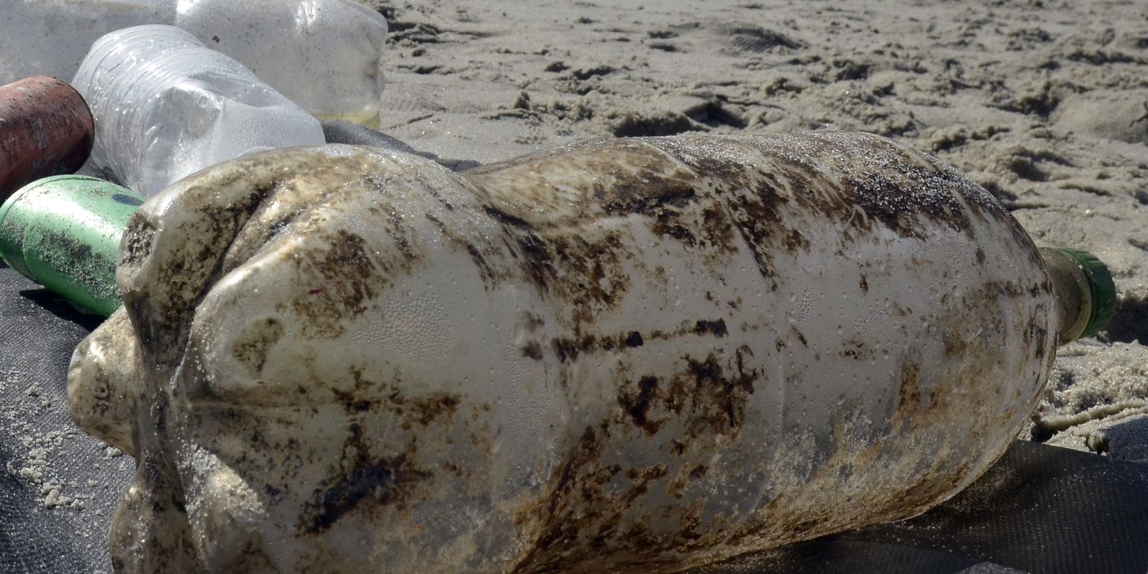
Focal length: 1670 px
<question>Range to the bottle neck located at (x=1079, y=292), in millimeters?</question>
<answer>Approx. 578 mm.</answer>
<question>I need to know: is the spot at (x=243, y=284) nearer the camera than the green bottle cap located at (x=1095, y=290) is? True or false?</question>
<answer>True.</answer>
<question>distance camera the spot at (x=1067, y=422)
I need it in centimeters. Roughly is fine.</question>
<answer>Approx. 65 cm.</answer>
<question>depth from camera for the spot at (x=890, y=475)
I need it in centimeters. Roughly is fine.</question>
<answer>Approx. 52 cm.</answer>
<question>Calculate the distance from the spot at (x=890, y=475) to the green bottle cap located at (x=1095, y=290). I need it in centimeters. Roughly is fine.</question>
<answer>Approx. 12 cm.</answer>
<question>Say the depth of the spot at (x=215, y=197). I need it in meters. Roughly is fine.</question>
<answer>Approx. 0.45 m.</answer>
